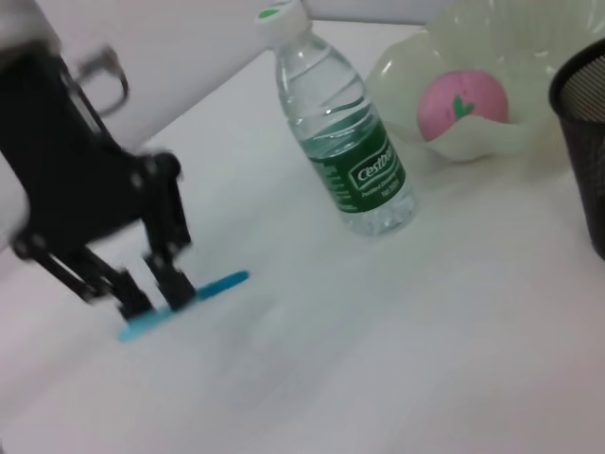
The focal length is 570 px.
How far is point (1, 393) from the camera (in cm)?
51.4
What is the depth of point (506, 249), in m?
0.367
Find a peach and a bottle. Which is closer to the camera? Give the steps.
Peach: pixel (463, 99), depth ≈ 42.9 cm
Bottle: pixel (345, 142), depth ≈ 36.5 cm
Comparison: 36.5 < 42.9
Closer to the camera: bottle
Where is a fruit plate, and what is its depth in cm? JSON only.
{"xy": [529, 39], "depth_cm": 51.6}
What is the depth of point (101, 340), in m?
0.503
